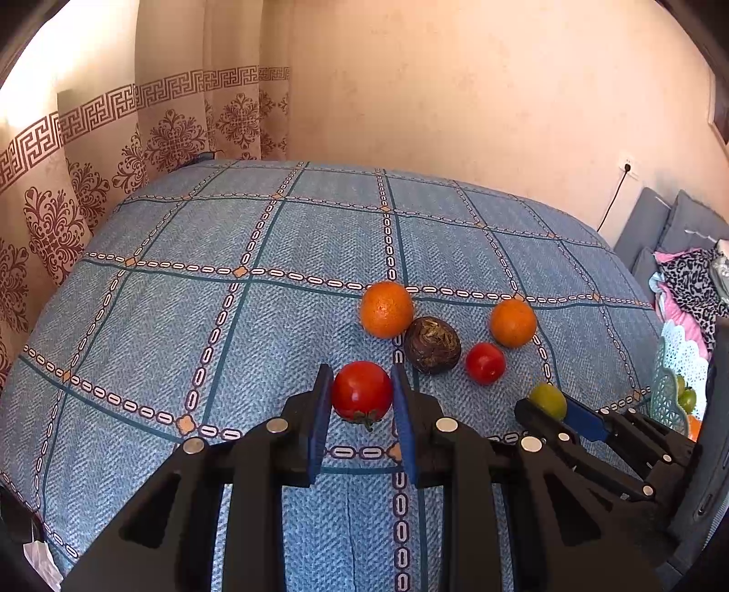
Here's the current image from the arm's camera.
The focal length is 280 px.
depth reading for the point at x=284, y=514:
10.9 cm
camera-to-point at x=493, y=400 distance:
16.9 cm
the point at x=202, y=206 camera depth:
27.7 cm
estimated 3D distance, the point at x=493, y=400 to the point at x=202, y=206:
34.8 cm
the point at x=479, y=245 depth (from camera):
28.9 cm
